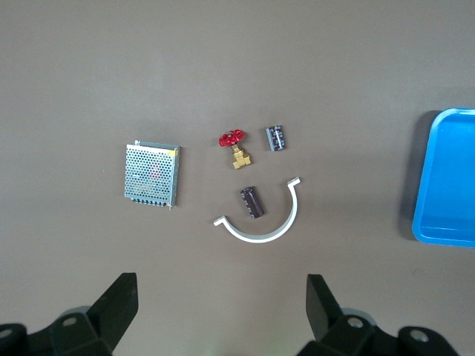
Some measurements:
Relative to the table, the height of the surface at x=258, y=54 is 0 centimetres.
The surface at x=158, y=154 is 3 centimetres above the table.
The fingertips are 44 centimetres off the table.
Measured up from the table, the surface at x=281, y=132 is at 2 centimetres.
